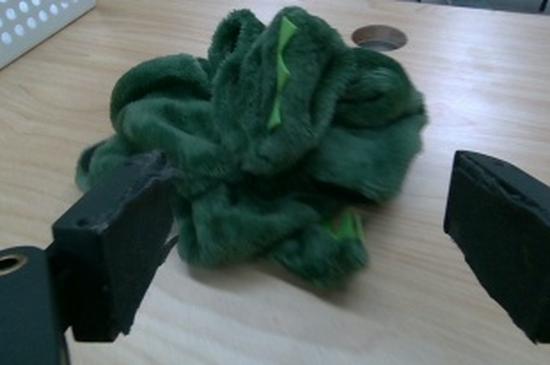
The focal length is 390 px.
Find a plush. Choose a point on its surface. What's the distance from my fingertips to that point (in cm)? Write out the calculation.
Where the fingertips would meet: at (308, 181), depth ≈ 11.2 cm
Plush: at (282, 119), depth ≈ 17.2 cm
Ahead = object depth - fingertip depth = 17.2 - 11.2 = 6.0 cm
Right of the fingertips ≈ -0.6 cm
Down from the fingertips ≈ -2.3 cm
Straight-line distance = sqrt(ahead^2 + right^2 + down^2) = sqrt(6.0^2 + (-0.6)^2 + (-2.3)^2) = 6.5 cm
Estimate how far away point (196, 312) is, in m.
0.176
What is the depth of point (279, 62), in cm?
17.3
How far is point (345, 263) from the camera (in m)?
0.170
